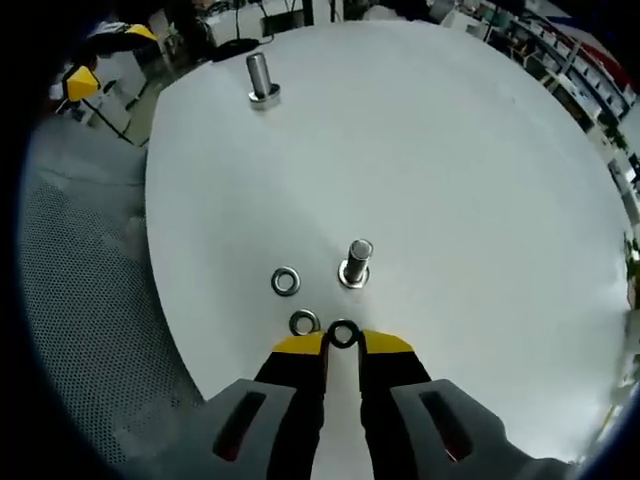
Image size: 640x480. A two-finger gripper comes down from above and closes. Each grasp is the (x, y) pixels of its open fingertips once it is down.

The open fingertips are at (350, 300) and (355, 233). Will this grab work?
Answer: Yes

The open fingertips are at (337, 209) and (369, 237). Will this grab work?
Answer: No

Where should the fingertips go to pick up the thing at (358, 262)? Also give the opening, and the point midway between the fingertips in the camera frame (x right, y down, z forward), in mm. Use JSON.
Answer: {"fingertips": [[335, 288], [371, 240]], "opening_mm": 32, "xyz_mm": [10, 13, 108]}

